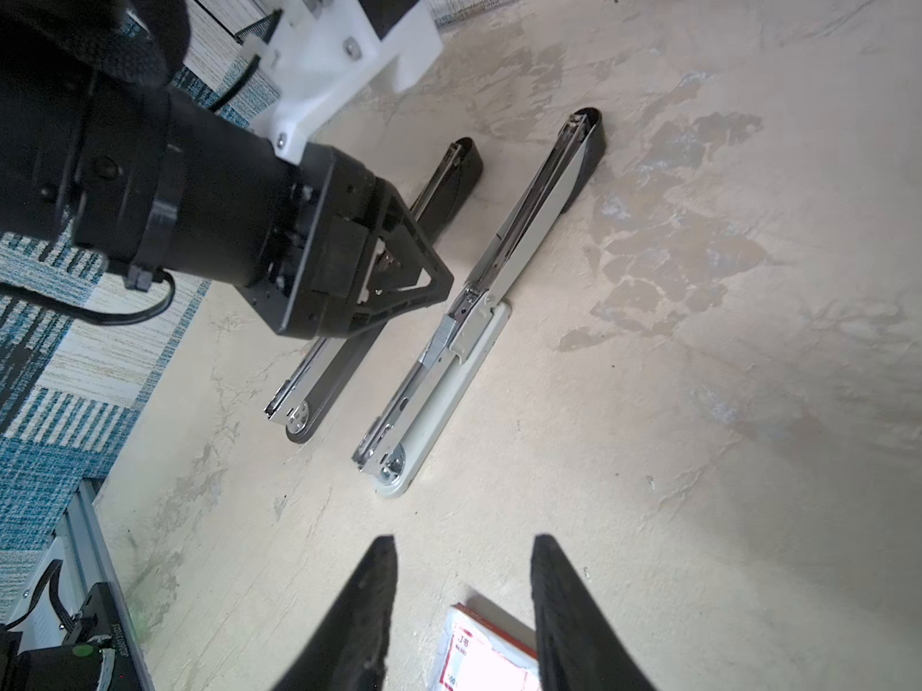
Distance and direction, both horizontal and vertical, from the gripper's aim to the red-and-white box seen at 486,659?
right 1.3 centimetres, down 13.3 centimetres
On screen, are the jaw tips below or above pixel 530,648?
above
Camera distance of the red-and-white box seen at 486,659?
19.4 centimetres
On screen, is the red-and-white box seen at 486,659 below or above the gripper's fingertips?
below
